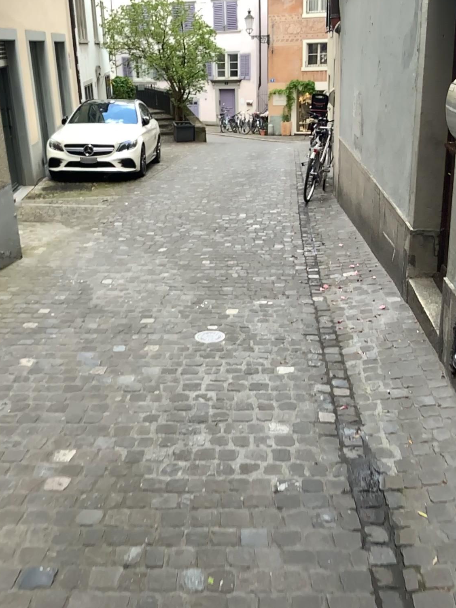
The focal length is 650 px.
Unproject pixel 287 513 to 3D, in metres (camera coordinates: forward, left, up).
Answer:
(2.43, -0.22, -0.76)

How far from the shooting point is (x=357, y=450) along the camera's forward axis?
2.81 m

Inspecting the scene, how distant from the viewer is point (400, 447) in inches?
110

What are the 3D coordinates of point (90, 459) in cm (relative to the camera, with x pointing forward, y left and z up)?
(278, 58, -66)

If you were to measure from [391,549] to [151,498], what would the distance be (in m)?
0.89

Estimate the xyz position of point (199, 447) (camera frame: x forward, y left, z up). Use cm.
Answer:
(287, 12, -62)

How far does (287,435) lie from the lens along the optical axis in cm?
295

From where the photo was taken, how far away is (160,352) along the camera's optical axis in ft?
12.5

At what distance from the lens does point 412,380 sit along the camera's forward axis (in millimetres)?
3327

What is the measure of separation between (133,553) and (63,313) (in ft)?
8.10

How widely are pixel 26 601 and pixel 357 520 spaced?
3.75 ft

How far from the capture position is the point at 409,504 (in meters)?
2.42

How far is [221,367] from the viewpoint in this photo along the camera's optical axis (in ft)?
11.8

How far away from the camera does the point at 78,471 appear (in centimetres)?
270

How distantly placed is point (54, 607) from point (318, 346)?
2233mm

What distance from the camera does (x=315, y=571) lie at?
215cm
